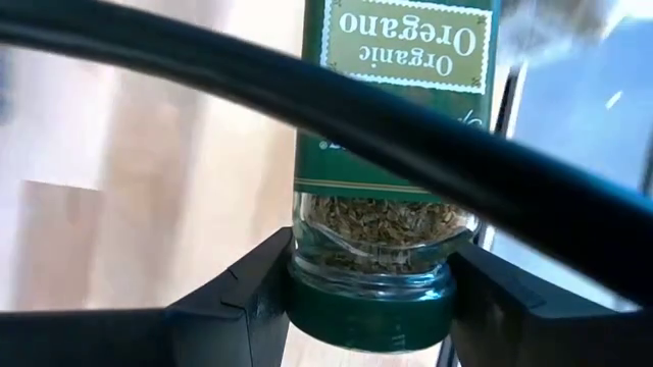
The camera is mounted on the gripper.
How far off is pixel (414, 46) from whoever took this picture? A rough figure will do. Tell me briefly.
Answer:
Depth: 7 cm.
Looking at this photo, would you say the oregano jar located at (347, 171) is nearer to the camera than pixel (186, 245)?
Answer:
yes
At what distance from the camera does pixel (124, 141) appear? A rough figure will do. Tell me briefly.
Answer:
About 22 cm from the camera.
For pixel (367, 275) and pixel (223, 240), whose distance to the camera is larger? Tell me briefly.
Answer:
I think pixel (223, 240).
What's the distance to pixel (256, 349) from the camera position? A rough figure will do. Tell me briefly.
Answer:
7 cm.
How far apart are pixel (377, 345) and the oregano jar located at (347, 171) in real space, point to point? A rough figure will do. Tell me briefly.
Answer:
roughly 4 cm
